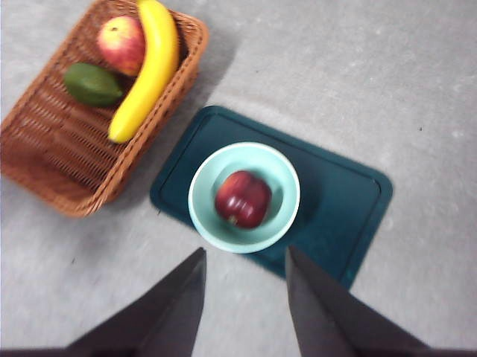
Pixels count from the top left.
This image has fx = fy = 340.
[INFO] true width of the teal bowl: 11.9 cm
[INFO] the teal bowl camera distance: 37.2 cm
